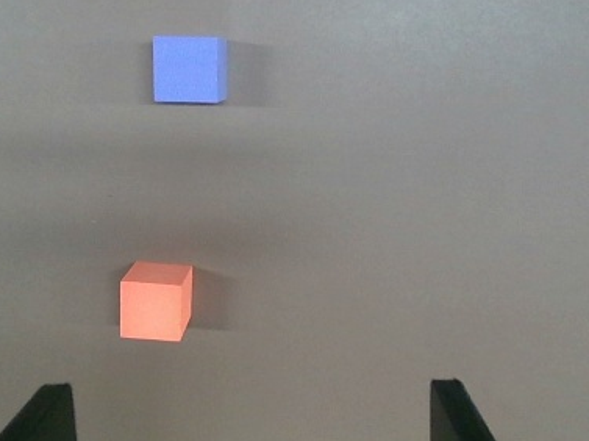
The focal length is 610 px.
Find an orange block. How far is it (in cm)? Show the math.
Pixel: (155, 290)
Opposite edges: (156, 263), (156, 338)
Size in the image = 338 − 263 = 75 px
Physical size ≈ 7.7 cm
Depth = focal length × physical size ÷ size in the image = 610 × 7.7 ÷ 75 = 62.6 cm
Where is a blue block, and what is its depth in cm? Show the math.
Pixel: (189, 63)
Opposite edges: (153, 69), (225, 69)
Size in the image = 225 − 153 = 72 px
Physical size ≈ 6.6 cm
Depth = focal length × physical size ÷ size in the image = 610 × 6.6 ÷ 72 = 55.9 cm
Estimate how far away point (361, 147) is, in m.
0.62
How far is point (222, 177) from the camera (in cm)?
63.4
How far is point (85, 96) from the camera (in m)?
0.62
